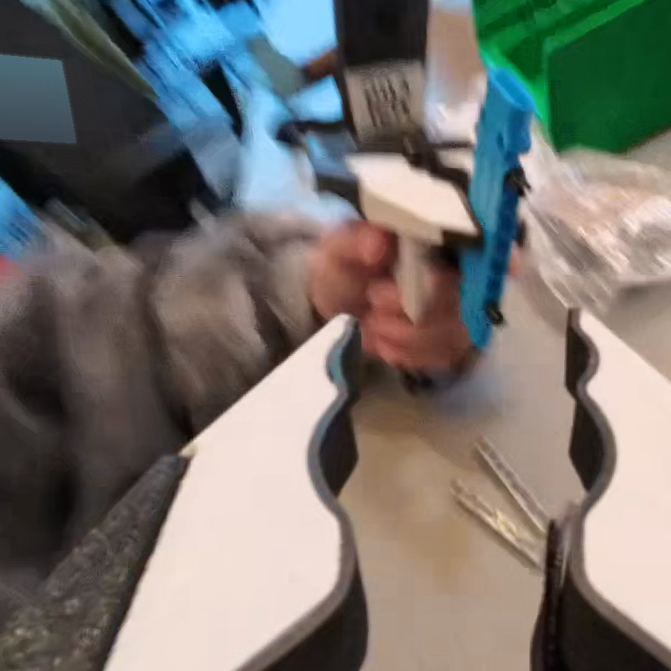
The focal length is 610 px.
- Find which of the point at (141, 58) and the point at (289, 647) lies farther from the camera.
- the point at (141, 58)
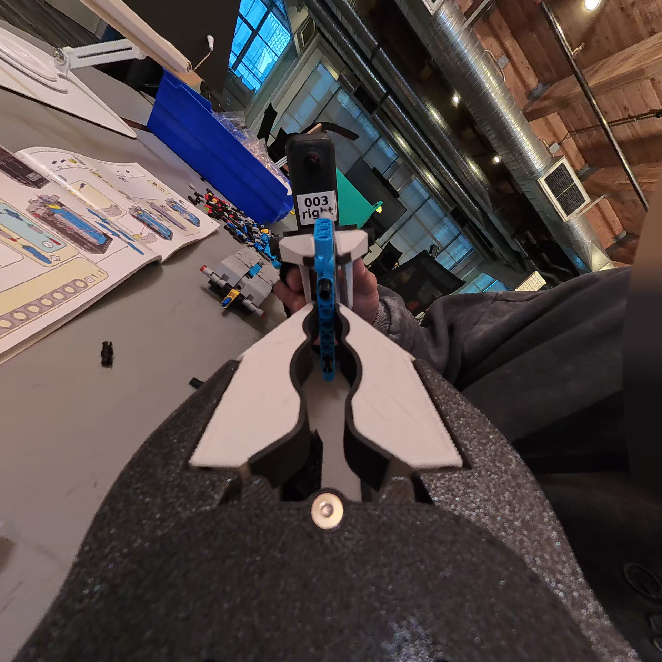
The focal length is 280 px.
- Find which of the point at (262, 461) and the point at (603, 198) lies farther from the camera.
- the point at (603, 198)
